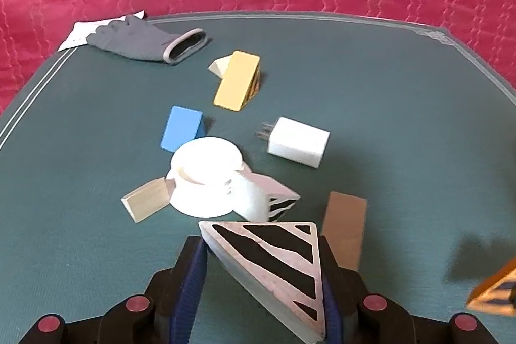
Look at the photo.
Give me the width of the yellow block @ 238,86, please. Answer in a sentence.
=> It's about 3.9 centimetres across.
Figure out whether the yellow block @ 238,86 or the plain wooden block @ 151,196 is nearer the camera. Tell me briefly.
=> Closer: the plain wooden block
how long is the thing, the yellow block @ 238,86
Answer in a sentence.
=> It comes to about 6.1 centimetres.
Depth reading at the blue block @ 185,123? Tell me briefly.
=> Maybe 25.5 centimetres.
